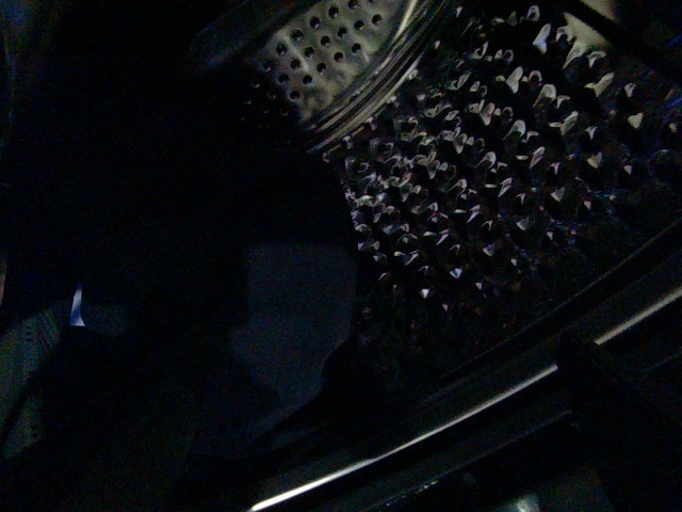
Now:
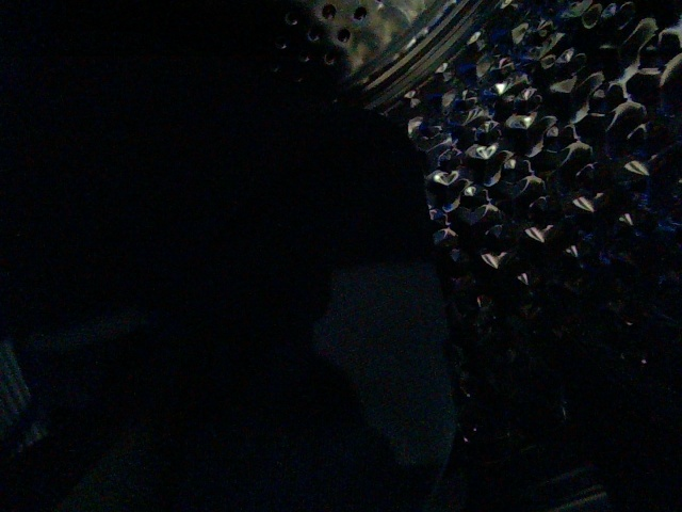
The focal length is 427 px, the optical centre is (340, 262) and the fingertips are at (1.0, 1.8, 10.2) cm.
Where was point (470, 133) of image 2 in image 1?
[388, 169]
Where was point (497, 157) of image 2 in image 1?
[406, 185]
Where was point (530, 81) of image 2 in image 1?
[427, 131]
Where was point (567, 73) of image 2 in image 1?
[450, 127]
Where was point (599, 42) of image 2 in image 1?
[469, 106]
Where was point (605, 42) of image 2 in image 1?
[472, 106]
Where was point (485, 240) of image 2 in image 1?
[398, 245]
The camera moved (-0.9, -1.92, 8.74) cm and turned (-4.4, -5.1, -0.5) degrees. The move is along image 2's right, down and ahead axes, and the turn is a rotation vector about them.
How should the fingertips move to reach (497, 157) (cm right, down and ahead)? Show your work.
In image 1: (406, 185)
Lens distortion: small
Corrected for the turn = (406, 185) rotated by (4.4, 5.1, 0.5) degrees = (448, 150)
Shift in x = 448 - 497 = -49 px
Pixels from centre = 448 - 340 = 108 px
Depth = (focal length * move right - pixels from centre * move ahead) / shift = (427 * (-0.9) - 108 * 8.74) / (-49) = (-384.3 - 943.92) / (-49) = -1328.22 / (-49) = 27.1 cm
Right of the camera = (x - centre x) * depth / focal length = (497 - 340) * 27.1 / 427 = 10.0 cm
Down from the camera = (y - centre y) * depth / focal length = (157 - 262) * 27.1 / 427 = -6.7 cm
From the fingertips = (right, down, depth) - fingertips = (10.0, -6.7, 27.1) - (1.0, 1.8, 10.2) = (9.0, -8.5, 16.9) cm
Between the fingers? no
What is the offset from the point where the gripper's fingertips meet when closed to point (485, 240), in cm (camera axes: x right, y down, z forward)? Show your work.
In image 1: (398, 245)
Lens distortion: small
Corrected for the turn = (398, 245) rotated by (4.4, 5.1, 0.5) degrees = (438, 212)
Shift in x = 438 - 485 = -47 px
Pixels from centre = 438 - 340 = 98 px
Depth = (focal length * move right - pixels from centre * move ahead) / shift = (427 * (-0.9) - 98 * 8.74) / (-47) = (-384.3 - 856.52) / (-47) = -1240.82 / (-47) = 26.4 cm
Right of the camera = (x - centre x) * depth / focal length = (485 - 340) * 26.4 / 427 = 9.0 cm
Down from the camera = (y - centre y) * depth / focal length = (240 - 262) * 26.4 / 427 = -1.4 cm
From the fingertips = (right, down, depth) - fingertips = (9.0, -1.4, 26.4) - (1.0, 1.8, 10.2) = (8.0, -3.2, 16.2) cm
Between the fingers? no
